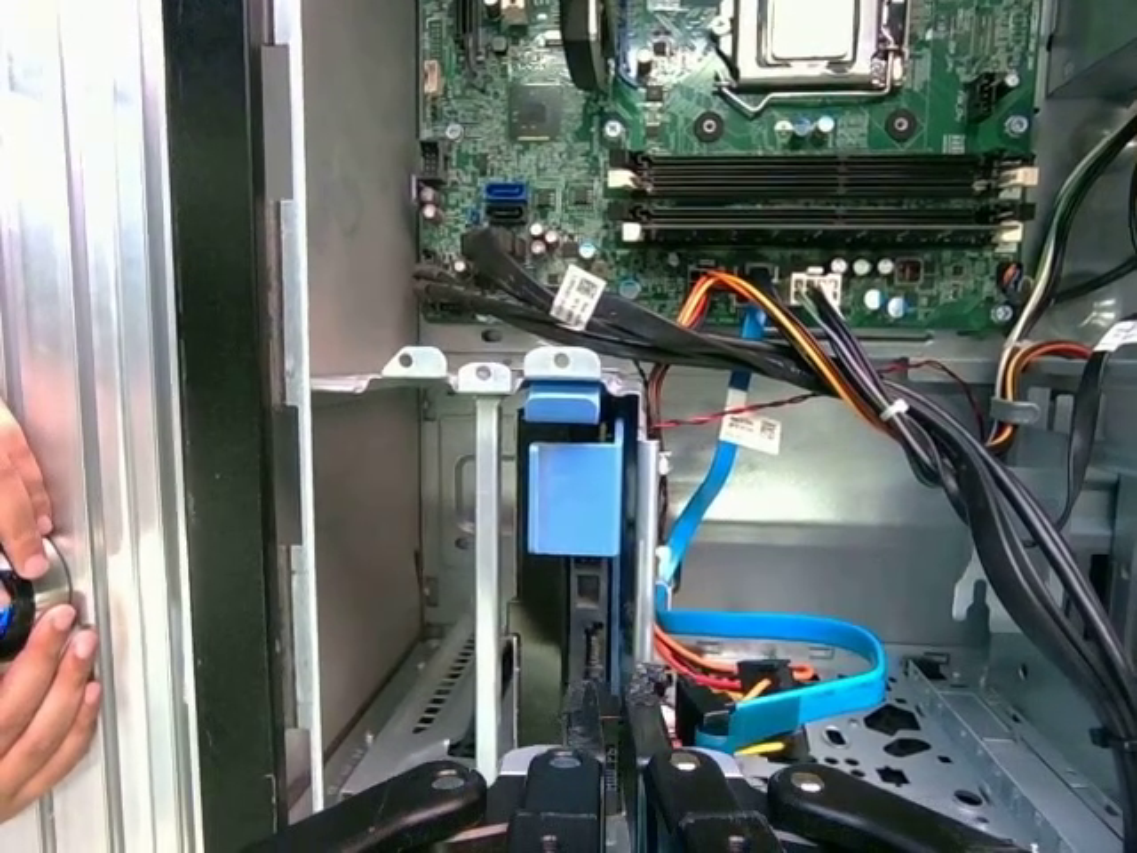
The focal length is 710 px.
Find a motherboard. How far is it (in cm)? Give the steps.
Pixel: (784, 143)
Edges: (422, 154), (1033, 166)
Size in the image = √((1033 − 422)² + (166 − 154)²) = 611 px
Real size ≈ 23.4 cm
Distance from the camera = focal length × real size ÷ size in the image = 710 × 23.4 ÷ 611 = 27.2 cm
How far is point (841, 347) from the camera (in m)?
0.240
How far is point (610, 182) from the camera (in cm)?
27.1
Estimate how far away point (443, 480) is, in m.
0.324
